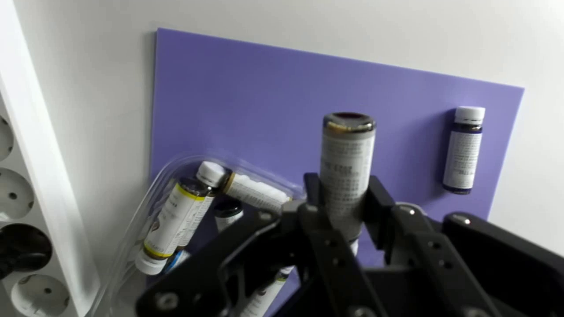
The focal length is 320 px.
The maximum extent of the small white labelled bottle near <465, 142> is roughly 77 mm.
